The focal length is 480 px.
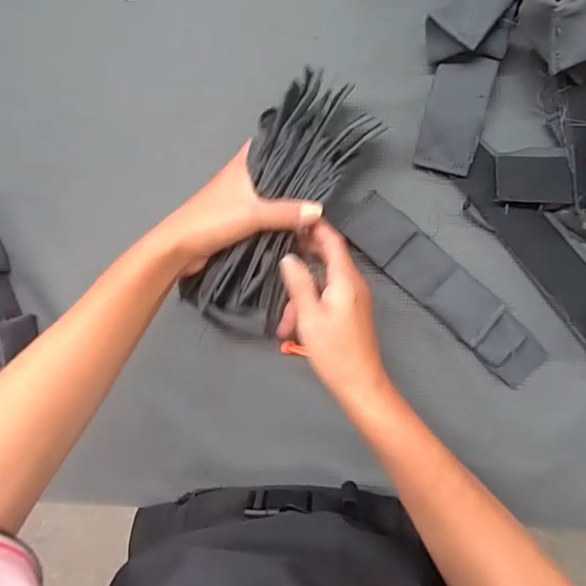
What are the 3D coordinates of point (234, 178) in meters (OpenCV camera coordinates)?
(-0.045, -0.088, 0.349)

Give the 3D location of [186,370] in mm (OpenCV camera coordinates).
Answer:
(-109, 72, 507)

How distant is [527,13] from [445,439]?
13.94 inches

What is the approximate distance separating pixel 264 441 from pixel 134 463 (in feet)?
0.458

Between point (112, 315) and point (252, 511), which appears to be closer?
point (112, 315)

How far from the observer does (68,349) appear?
30.4 centimetres

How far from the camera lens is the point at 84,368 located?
309mm

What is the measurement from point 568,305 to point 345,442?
0.739 ft

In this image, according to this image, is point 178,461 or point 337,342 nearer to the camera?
point 337,342

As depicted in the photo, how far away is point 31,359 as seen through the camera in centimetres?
30.1

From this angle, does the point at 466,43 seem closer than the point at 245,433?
Yes

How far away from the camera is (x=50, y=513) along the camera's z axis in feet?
4.956

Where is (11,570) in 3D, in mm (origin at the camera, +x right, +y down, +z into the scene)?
(-140, 133, 268)

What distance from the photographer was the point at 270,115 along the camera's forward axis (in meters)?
0.333

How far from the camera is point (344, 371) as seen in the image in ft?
1.096

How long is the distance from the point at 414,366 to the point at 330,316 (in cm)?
14.1

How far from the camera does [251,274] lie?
36.0 centimetres

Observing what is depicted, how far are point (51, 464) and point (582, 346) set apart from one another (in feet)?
1.323

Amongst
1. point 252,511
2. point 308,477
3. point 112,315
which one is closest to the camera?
point 112,315

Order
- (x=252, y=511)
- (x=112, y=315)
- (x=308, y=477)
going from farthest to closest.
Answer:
(x=308, y=477) > (x=252, y=511) > (x=112, y=315)

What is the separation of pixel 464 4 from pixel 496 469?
0.389 meters

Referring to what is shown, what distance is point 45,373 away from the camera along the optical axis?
0.299m

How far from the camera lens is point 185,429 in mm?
507
